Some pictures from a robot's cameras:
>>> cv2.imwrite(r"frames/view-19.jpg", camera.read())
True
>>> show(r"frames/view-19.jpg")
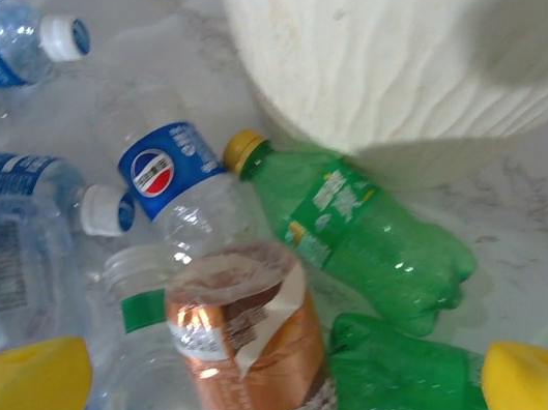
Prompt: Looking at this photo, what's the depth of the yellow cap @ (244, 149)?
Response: 25.1cm

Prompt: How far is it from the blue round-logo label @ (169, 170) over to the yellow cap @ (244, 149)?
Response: 4.7cm

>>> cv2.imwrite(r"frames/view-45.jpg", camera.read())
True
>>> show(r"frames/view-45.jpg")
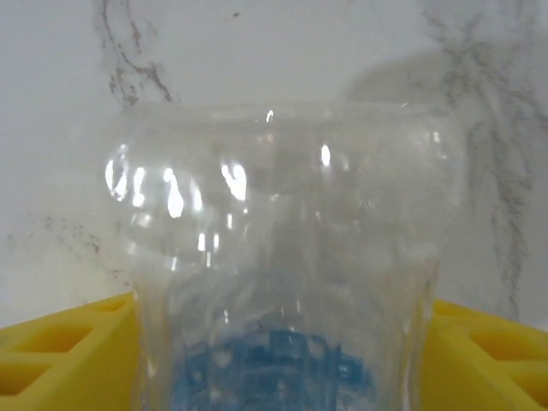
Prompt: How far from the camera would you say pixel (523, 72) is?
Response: 14.9cm

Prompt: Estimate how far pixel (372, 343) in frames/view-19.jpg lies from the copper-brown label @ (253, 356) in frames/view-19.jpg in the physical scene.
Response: 8.8cm

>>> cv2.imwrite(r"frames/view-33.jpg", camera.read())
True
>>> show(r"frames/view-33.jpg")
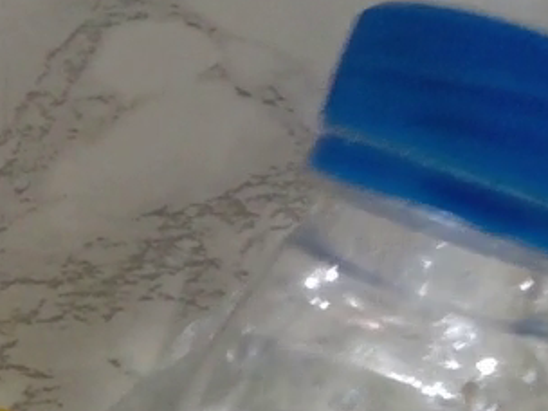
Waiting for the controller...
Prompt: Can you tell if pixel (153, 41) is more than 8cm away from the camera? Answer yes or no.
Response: yes

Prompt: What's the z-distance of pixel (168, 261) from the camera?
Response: 10.5cm

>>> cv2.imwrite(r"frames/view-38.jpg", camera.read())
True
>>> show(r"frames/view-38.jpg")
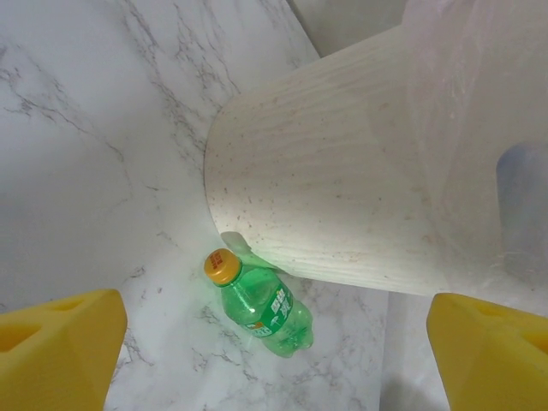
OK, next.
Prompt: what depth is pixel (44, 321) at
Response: 7.2cm

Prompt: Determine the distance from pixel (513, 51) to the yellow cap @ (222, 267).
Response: 24.8cm

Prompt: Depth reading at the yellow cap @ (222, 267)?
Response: 29.4cm

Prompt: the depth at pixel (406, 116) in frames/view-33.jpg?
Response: 9.2cm

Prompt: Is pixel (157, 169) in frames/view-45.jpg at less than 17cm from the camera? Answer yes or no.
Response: yes

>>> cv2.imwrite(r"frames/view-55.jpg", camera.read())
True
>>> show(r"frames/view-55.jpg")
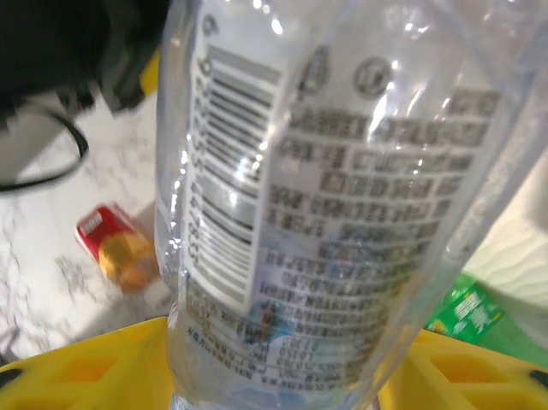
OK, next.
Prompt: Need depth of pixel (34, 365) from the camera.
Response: 6.5cm

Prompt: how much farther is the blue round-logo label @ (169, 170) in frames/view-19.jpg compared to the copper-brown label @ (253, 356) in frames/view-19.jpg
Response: 7.9cm

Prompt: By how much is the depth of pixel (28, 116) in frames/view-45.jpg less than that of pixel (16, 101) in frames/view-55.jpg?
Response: 3.5cm

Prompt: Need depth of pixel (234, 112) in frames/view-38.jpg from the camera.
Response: 33.5cm

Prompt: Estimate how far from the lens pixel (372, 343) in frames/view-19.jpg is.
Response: 21.9cm

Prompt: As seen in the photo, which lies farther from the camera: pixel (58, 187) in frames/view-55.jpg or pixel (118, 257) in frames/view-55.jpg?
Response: pixel (58, 187) in frames/view-55.jpg

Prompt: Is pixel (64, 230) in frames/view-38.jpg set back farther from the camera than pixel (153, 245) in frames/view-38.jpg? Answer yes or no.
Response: no

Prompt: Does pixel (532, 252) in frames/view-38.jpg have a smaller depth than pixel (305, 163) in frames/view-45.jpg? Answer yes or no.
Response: no

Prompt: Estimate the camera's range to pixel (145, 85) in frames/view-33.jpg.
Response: 10.2cm

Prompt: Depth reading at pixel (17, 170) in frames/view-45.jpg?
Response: 8.8cm

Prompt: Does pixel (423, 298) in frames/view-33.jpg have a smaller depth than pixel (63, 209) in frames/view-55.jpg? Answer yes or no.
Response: yes

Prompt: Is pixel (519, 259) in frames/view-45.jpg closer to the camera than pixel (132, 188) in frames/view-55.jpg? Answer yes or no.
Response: yes

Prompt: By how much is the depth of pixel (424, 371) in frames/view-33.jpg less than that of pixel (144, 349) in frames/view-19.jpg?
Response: 14.5cm

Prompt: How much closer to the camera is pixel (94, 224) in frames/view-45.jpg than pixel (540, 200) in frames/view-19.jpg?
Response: 17.9cm

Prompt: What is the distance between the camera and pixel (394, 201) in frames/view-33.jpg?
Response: 9.7cm

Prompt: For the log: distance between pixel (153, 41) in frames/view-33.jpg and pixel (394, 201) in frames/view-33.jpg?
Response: 4.1cm

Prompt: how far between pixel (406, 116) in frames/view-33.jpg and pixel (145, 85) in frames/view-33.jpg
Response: 3.7cm

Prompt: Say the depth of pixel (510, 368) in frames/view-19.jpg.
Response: 8.2cm

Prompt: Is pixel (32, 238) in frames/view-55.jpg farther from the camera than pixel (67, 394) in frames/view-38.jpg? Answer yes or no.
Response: yes

